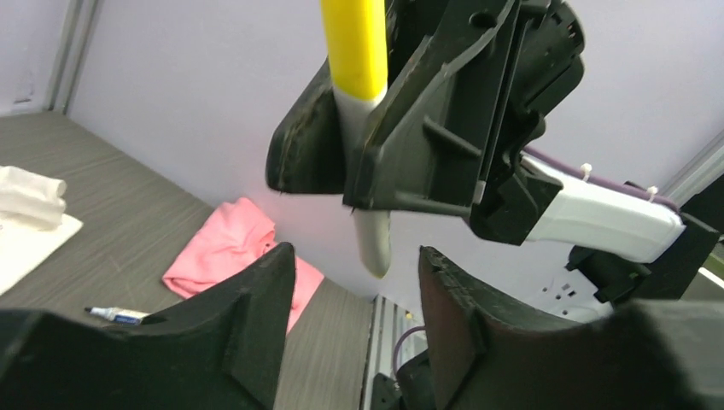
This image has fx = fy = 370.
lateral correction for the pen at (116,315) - Left
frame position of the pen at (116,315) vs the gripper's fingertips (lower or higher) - Lower
